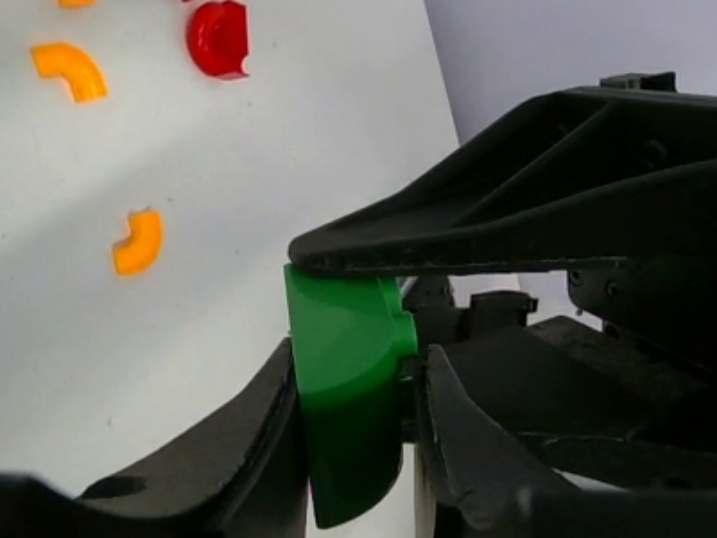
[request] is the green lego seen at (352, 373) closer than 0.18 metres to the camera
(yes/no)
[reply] Yes.
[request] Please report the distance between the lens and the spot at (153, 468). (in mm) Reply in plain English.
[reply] In camera coordinates, the spot at (153, 468) has a depth of 81 millimetres.
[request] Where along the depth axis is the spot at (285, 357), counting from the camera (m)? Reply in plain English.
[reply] From where the picture was taken, the spot at (285, 357) is about 0.132 metres away.
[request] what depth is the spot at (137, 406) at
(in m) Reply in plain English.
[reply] Relative to the camera, the spot at (137, 406) sits at a depth of 0.416 metres.
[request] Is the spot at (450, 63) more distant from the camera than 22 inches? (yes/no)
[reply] Yes.
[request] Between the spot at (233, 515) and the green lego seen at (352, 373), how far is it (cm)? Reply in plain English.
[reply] The green lego seen at (352, 373) and the spot at (233, 515) sit about 5.3 centimetres from each other.
